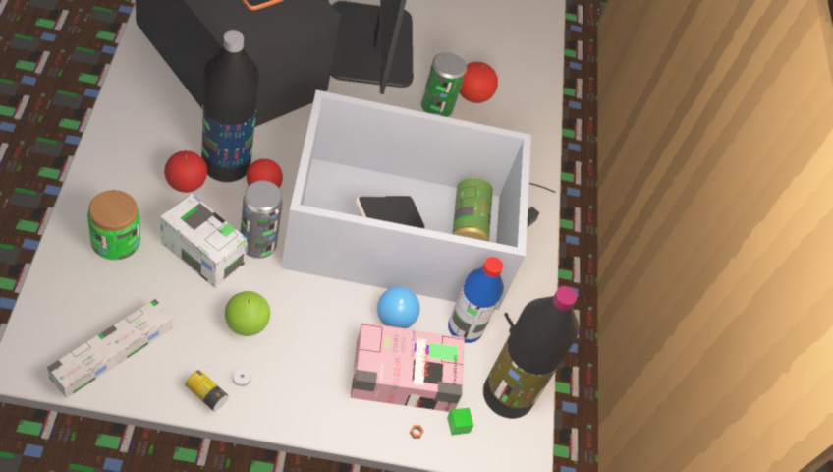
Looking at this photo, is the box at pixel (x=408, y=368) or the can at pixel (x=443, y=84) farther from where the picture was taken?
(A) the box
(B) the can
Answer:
(B) the can
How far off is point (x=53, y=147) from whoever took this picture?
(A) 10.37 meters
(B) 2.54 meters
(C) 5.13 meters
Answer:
(B) 2.54 meters
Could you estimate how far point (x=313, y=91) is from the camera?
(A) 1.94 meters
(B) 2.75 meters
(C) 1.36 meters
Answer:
(A) 1.94 meters
